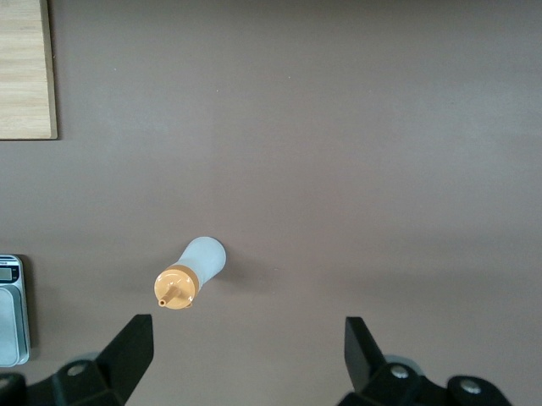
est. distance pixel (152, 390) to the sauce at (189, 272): 13.4 inches
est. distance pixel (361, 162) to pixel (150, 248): 15.2 inches
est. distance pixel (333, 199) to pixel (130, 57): 16.0 inches
